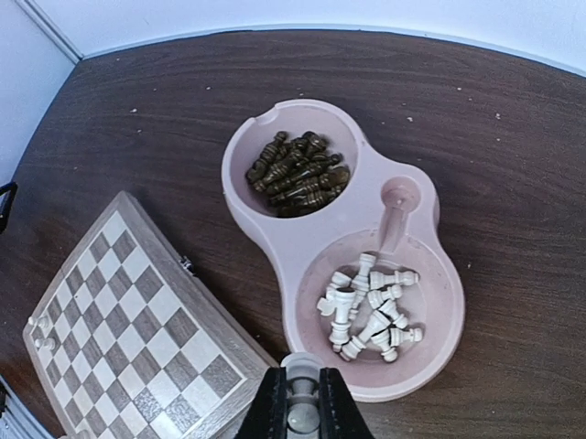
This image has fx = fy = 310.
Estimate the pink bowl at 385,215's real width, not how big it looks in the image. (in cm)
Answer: Probably around 14cm.
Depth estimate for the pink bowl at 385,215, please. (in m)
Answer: About 0.24m.
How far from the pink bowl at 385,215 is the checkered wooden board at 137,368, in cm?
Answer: It comes to 28cm.
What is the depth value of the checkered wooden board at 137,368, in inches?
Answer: That's 10in.
